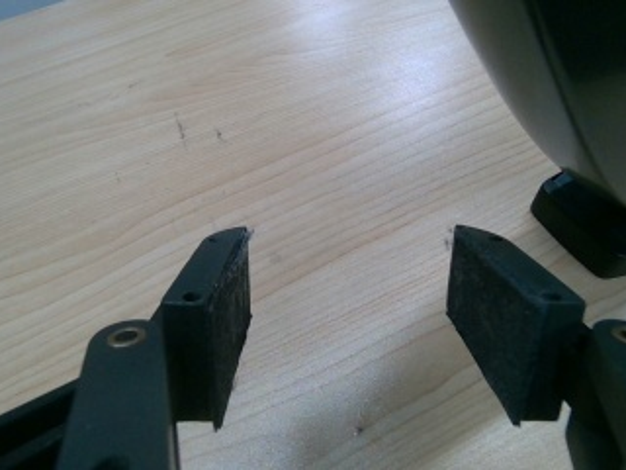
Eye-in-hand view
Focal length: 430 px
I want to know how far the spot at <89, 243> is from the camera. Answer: 21.4 cm
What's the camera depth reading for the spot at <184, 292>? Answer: 7.7 cm
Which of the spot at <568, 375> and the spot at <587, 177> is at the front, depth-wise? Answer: The spot at <568, 375>
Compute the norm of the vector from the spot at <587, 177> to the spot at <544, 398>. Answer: 7.0 cm
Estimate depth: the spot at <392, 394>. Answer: 15.2 cm
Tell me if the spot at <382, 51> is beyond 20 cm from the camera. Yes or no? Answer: Yes
